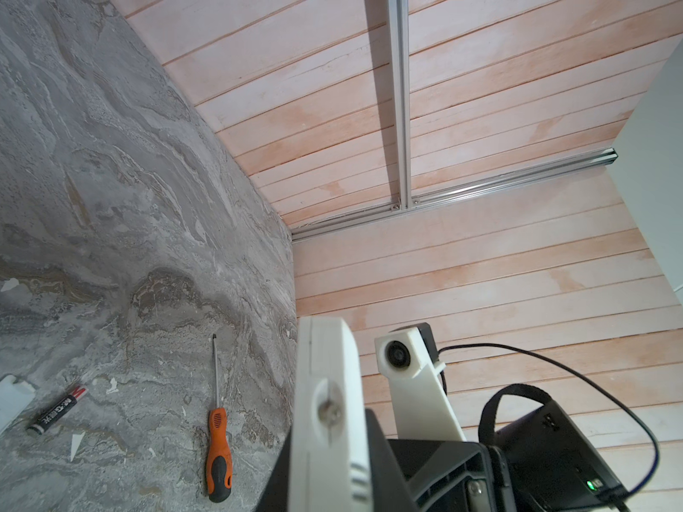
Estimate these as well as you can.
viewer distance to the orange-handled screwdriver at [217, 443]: 37.0 cm
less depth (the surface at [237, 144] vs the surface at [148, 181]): The surface at [148, 181]
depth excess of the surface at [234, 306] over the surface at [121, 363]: 22.6 cm
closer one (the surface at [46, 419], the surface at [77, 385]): The surface at [46, 419]
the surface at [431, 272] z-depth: 84.2 cm
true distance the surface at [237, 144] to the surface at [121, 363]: 48.6 cm
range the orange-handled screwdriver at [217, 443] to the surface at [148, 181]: 33.5 cm
